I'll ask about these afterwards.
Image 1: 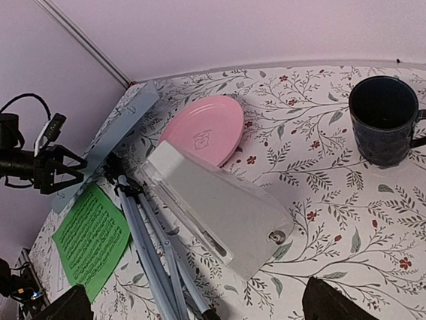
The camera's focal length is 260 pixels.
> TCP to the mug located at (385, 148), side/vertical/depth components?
right by 22.2 centimetres, up by 0.6 centimetres and forward by 16.6 centimetres
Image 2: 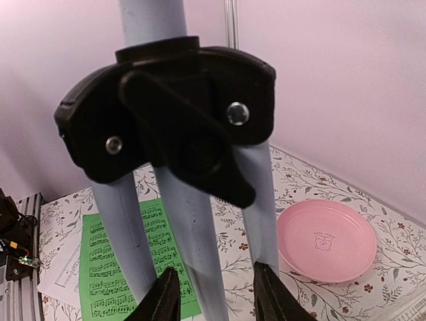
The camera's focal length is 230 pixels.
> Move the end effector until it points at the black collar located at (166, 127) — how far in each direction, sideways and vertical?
left by 1.4 centimetres and up by 7.0 centimetres
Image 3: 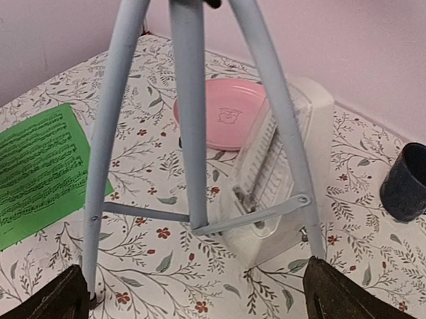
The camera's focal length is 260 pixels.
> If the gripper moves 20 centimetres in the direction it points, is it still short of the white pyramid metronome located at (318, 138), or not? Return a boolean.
false
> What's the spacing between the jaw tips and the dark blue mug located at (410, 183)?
roughly 31.7 centimetres
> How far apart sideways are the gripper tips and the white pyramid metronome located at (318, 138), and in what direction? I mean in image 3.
right by 9.2 centimetres
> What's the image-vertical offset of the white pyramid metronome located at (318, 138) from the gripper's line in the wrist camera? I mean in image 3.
up by 1.8 centimetres
